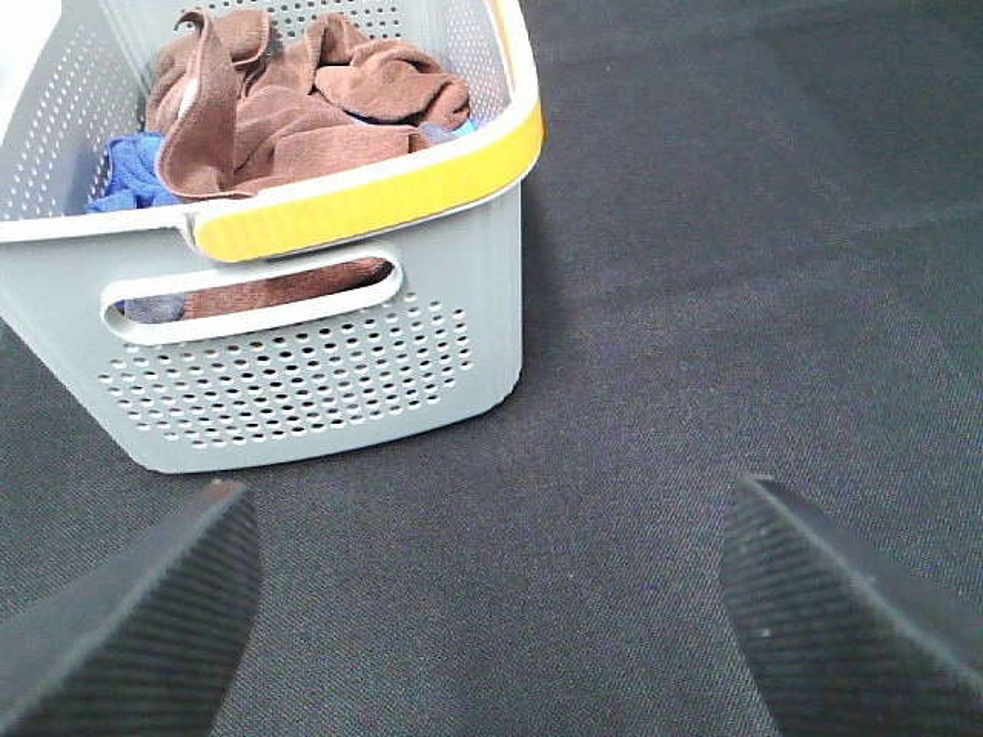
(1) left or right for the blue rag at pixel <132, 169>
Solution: Left
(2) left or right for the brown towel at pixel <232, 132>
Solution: Left
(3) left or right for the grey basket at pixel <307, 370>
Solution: Left
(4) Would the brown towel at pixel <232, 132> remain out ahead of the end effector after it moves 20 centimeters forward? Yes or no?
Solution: Yes
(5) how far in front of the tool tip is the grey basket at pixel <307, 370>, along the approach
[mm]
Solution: 232 millimeters
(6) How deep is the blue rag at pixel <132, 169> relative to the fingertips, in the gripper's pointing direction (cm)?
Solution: 39.0 centimeters
